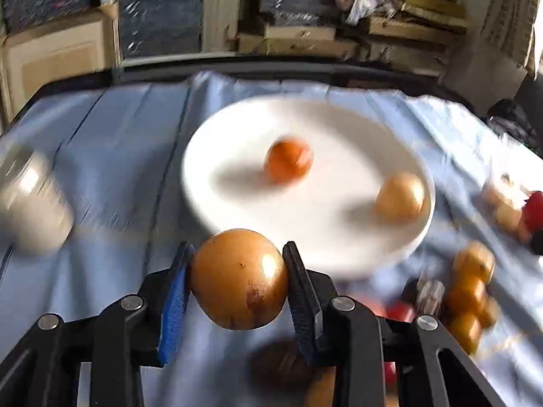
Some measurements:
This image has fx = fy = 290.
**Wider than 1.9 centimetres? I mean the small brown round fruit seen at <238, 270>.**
yes

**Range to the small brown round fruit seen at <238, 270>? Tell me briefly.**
Maybe 9.8 centimetres.

